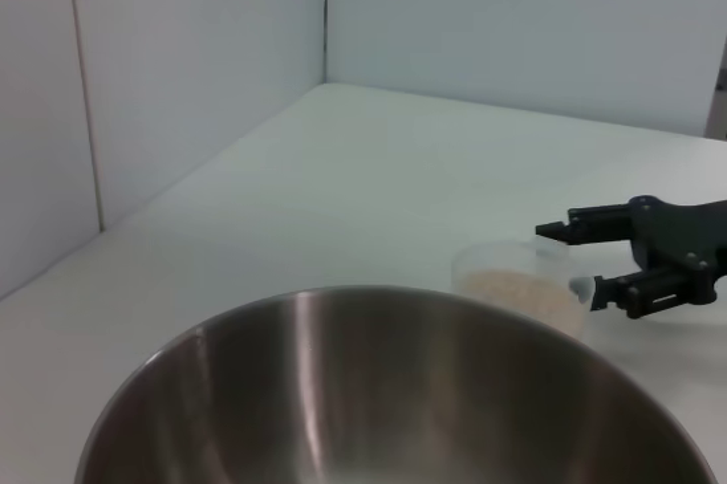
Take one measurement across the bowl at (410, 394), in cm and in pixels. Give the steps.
True size ≈ 20.8 cm
Opposite edges: (117, 393), (645, 393)
Size in pixels = 645 - 117 = 528 px
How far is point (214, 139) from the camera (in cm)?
73.4
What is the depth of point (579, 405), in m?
0.347
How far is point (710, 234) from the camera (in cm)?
45.4
